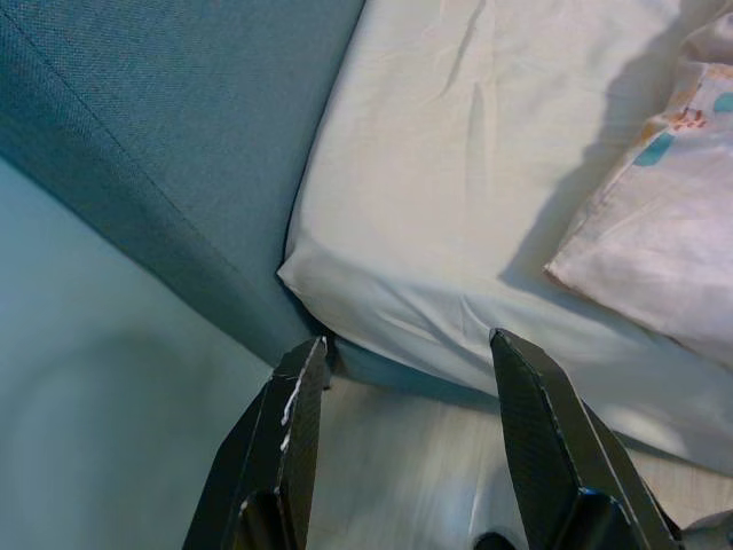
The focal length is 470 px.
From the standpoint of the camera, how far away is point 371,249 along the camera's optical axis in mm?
399

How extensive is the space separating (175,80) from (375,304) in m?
0.231

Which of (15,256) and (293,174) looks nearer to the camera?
(15,256)

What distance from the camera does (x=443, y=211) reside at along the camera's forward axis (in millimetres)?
409

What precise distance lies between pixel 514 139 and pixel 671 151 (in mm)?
155

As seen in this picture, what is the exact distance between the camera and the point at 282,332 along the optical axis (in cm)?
49.5

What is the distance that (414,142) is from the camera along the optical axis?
444 millimetres

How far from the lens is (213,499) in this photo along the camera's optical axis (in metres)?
0.069

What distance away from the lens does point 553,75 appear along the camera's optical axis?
1.566 feet

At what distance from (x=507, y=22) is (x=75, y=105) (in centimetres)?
47.3

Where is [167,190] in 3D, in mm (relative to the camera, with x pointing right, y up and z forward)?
(-118, 49, 268)

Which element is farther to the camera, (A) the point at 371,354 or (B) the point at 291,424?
(A) the point at 371,354

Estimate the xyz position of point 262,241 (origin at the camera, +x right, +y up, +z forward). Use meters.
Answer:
(-0.092, 0.029, 0.395)

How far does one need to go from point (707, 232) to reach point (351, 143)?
29.6 centimetres

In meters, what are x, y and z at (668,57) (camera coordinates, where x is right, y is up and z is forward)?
(0.306, 0.224, 0.475)

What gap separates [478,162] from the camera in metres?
0.430

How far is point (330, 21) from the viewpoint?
444 millimetres

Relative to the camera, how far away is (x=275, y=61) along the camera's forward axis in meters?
0.355

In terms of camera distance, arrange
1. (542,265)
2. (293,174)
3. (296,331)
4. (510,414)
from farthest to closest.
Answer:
(296,331) → (293,174) → (542,265) → (510,414)

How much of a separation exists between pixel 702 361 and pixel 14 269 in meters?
0.453

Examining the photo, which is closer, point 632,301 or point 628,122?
point 632,301

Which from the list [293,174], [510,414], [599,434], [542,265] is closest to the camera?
[599,434]

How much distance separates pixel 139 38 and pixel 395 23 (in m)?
0.371
